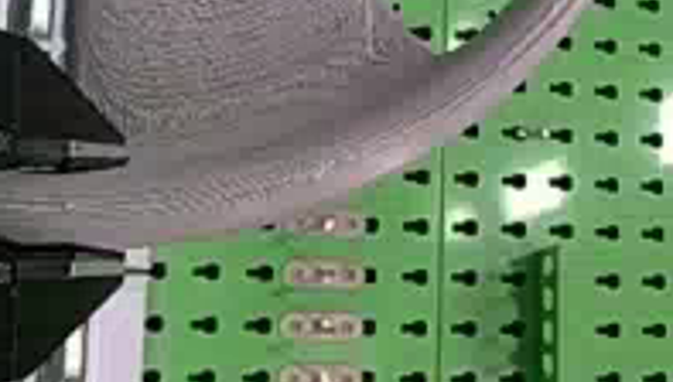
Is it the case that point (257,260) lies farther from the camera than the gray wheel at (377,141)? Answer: yes
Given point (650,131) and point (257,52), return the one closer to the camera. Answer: point (257,52)
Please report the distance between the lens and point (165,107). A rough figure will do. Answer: 0.16 m
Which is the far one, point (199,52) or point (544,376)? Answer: point (544,376)
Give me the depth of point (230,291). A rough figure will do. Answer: 0.72 m
